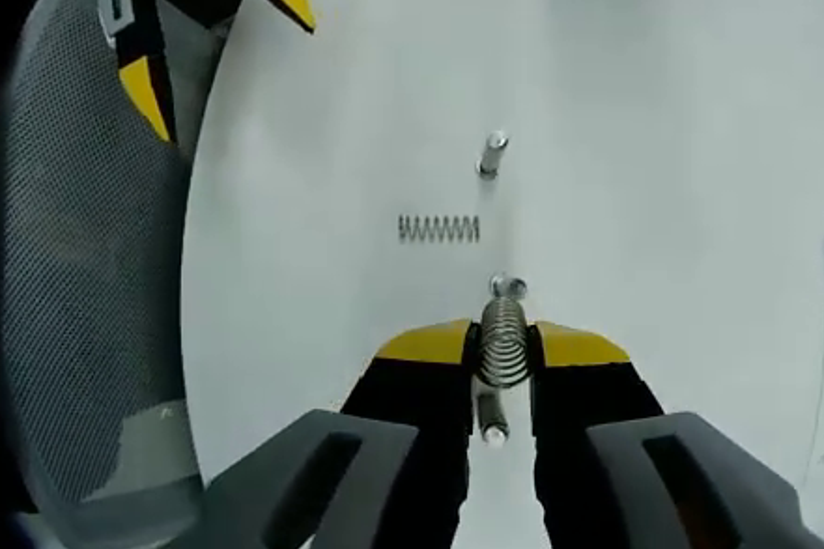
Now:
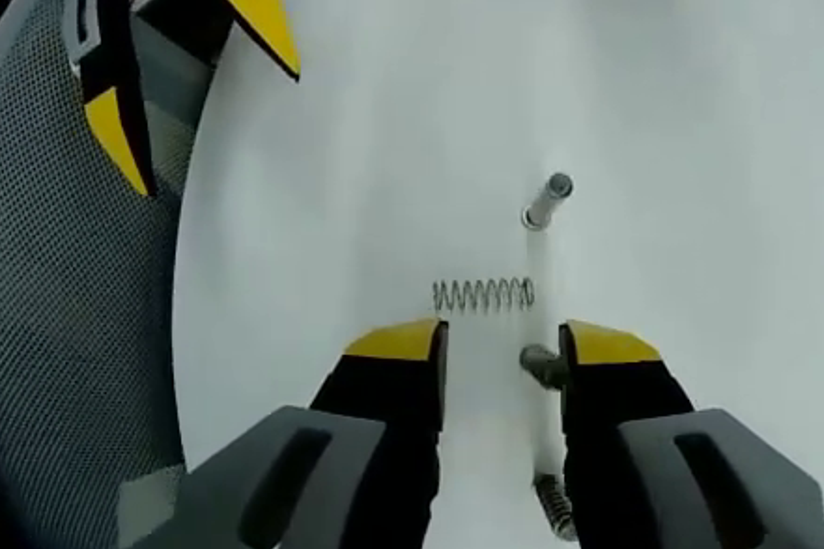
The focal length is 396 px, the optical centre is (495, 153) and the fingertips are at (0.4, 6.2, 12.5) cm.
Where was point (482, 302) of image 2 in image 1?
[438, 234]
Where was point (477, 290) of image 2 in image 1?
[434, 224]
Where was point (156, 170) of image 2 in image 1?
[177, 123]
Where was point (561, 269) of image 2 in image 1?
[511, 218]
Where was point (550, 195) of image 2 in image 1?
[491, 147]
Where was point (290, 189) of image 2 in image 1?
[293, 136]
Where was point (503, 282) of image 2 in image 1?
[456, 220]
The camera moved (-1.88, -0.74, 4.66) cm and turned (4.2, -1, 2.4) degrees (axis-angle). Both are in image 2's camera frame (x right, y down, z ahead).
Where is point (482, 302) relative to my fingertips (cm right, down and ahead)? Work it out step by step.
In image 1: (438, 234)
Lens distortion: too large to triangulate
Estimated depth ≈ 20.3 cm
Right of the camera ≈ -0.7 cm
Down from the camera ≈ 8.0 cm
From the fingertips = (right, down, depth) − fingertips = (-0.7, 8.0, 20.3) − (0.4, 6.2, 12.5) = (-1.1, 1.8, 7.8) cm
If I closed now, would that point be between the fingertips? no
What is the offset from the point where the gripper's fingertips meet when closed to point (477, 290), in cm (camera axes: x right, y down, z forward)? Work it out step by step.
In image 1: (434, 224)
Lens distortion: too large to triangulate
Estimated depth ≈ 20.6 cm
Right of the camera ≈ -1.0 cm
Down from the camera ≈ 7.4 cm
From the fingertips = (right, down, depth) − fingertips = (-1.0, 7.4, 20.6) − (0.4, 6.2, 12.5) = (-1.4, 1.2, 8.1) cm
If I closed now, would that point be between the fingertips? no
